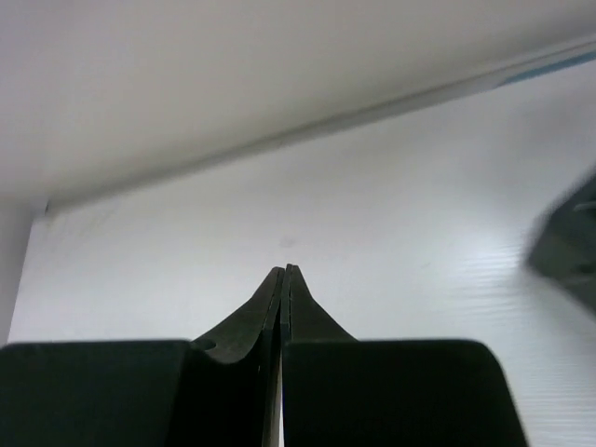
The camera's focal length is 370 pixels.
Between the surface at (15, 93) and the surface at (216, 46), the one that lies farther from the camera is the surface at (15, 93).
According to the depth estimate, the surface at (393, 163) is 0.375 m from the camera.
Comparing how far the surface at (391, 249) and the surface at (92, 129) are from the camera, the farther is the surface at (92, 129).
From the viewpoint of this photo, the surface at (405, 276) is 0.338 m away.
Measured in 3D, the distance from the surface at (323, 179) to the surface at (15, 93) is 0.334 m.
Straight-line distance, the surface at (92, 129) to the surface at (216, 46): 0.220 m.
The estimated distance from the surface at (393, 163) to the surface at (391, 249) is 0.089 m.
